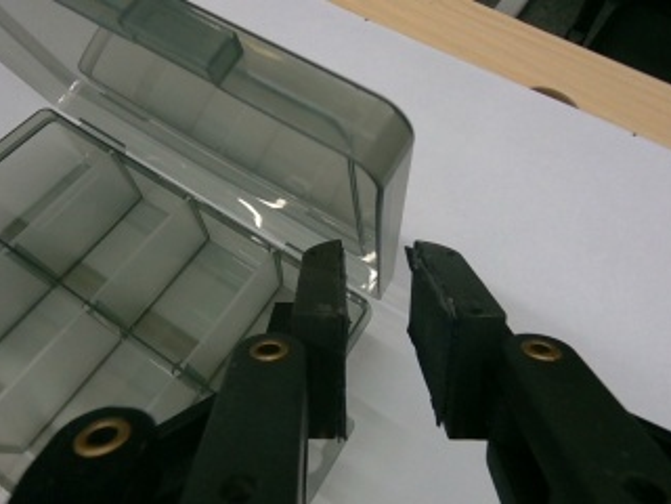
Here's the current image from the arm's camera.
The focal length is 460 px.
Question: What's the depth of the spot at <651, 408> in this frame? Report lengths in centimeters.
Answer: 21.7 cm

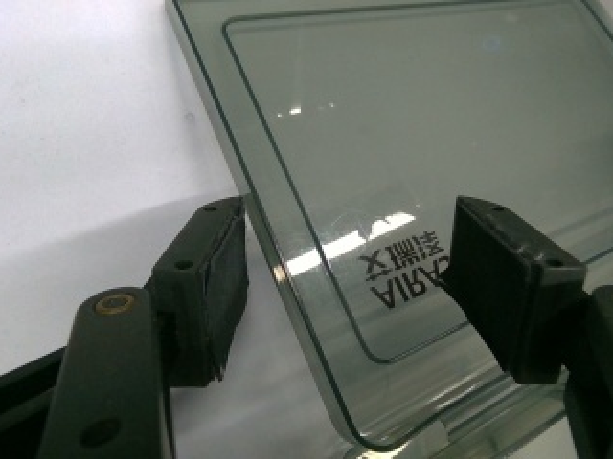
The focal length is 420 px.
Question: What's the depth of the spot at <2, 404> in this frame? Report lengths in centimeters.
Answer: 6.2 cm

